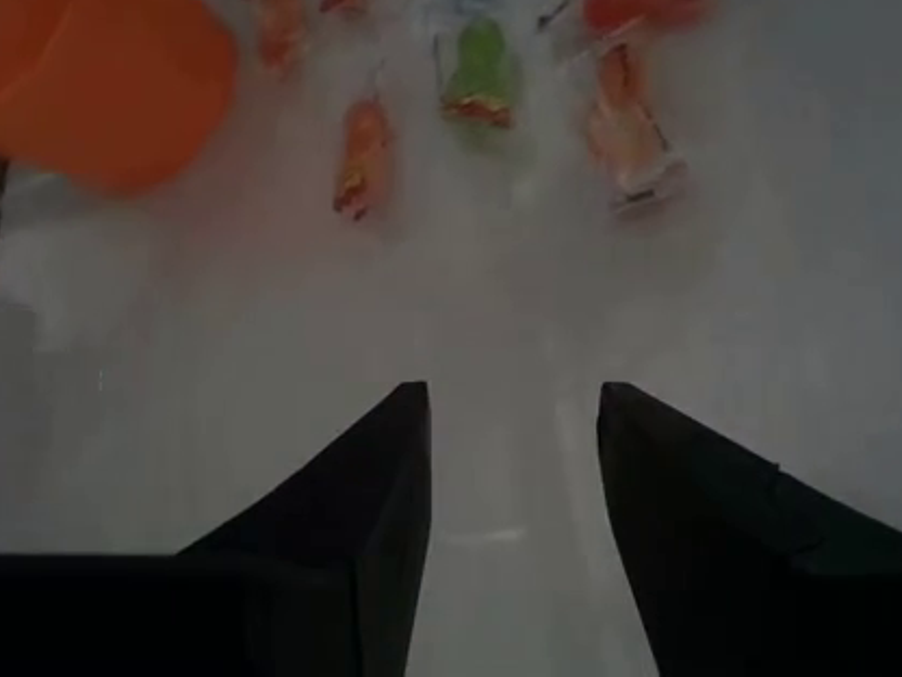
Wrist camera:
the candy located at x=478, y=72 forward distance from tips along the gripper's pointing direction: 18.9 cm
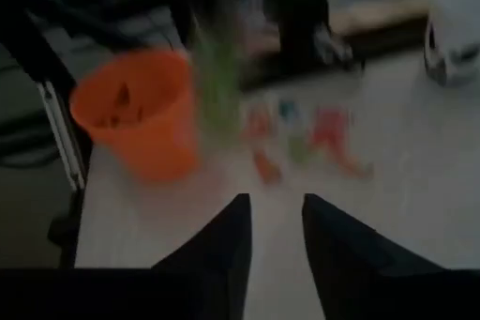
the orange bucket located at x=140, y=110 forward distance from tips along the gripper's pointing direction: 33.5 cm
